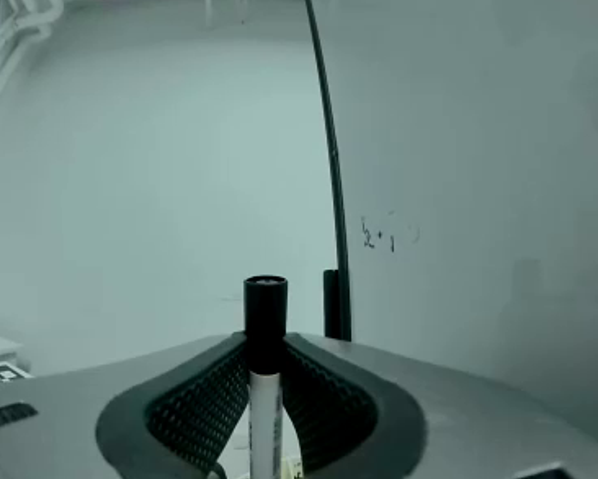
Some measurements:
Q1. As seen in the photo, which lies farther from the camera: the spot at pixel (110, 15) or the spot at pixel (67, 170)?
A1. spot at pixel (110, 15)

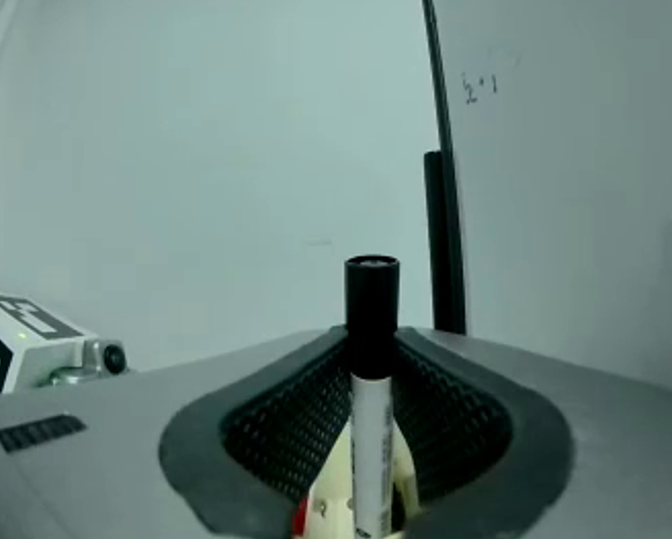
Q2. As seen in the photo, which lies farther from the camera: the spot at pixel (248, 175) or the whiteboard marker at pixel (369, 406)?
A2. spot at pixel (248, 175)

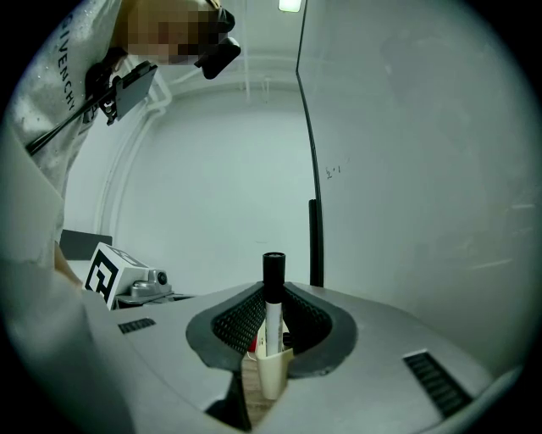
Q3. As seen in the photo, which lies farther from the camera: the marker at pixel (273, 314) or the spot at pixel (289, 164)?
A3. spot at pixel (289, 164)

